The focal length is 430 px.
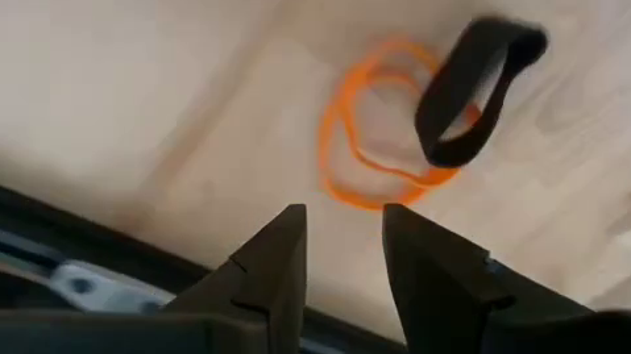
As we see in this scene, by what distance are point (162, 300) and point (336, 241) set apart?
8.3 centimetres

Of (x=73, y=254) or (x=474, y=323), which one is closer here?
(x=474, y=323)

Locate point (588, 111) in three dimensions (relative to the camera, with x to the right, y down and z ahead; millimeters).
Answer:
(110, -27, 172)

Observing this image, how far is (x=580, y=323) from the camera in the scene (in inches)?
1.69

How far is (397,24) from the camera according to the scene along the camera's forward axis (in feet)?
0.475

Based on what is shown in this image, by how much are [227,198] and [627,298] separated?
24.0 centimetres

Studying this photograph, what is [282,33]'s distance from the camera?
5.65 inches

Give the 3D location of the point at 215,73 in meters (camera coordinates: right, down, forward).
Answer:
(-0.036, -0.037, 0.151)

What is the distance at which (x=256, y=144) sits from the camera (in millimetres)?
170

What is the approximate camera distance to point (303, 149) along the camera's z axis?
17.4cm

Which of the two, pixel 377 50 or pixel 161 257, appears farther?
pixel 161 257

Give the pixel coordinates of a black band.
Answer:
(476, 87)

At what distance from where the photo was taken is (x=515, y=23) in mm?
147

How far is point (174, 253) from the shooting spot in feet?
0.672

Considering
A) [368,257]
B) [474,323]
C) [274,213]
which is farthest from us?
[368,257]

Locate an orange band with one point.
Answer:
[376, 125]

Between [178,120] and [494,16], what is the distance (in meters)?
0.120

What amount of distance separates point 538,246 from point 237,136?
0.533ft

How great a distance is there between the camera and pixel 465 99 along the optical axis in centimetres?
14.7
